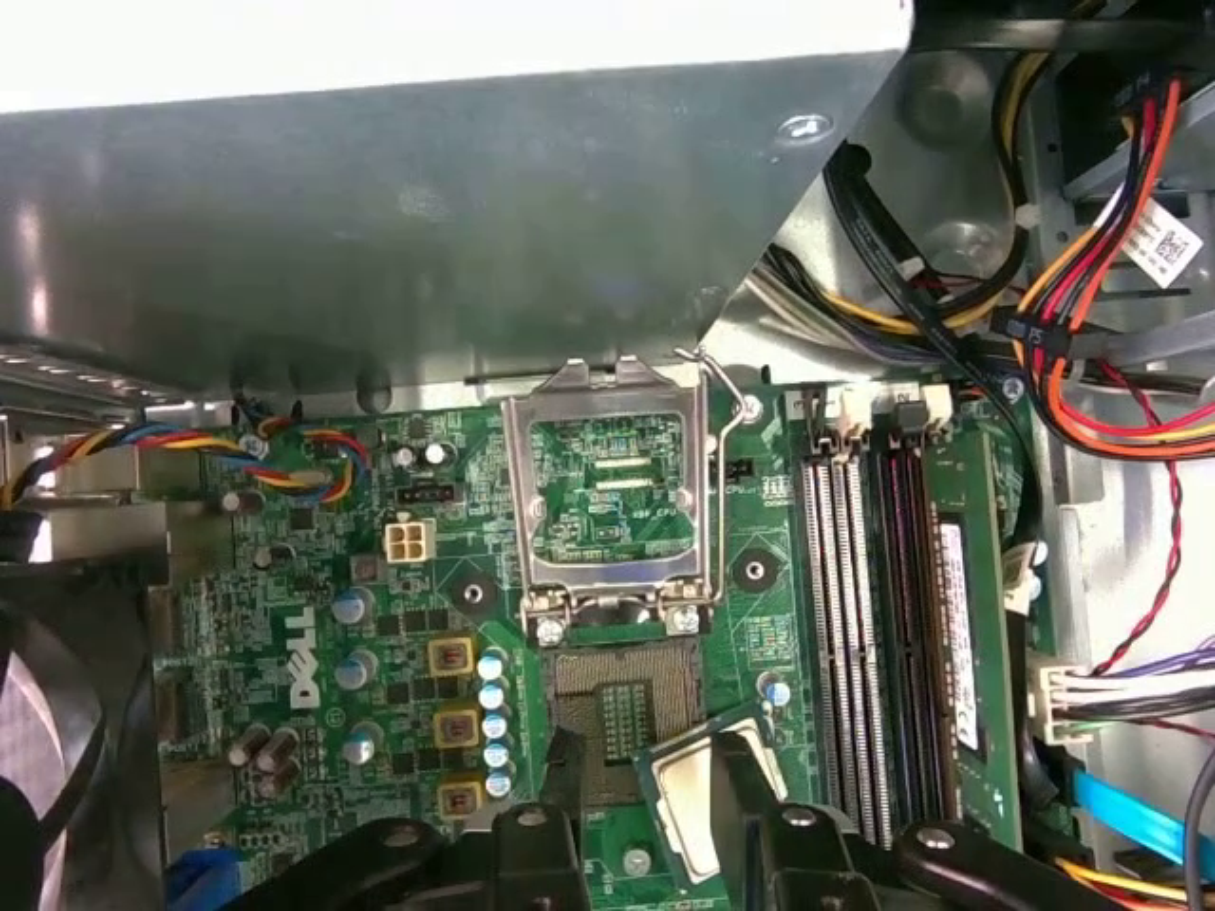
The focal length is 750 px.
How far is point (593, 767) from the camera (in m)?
0.195
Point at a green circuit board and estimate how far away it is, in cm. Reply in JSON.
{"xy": [300, 558], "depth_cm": 19.9}
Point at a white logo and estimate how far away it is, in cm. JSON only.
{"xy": [306, 693], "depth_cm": 19.7}
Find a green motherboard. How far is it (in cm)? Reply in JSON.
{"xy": [403, 697], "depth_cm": 19.7}
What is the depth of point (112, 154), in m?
0.069
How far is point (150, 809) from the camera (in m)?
0.145
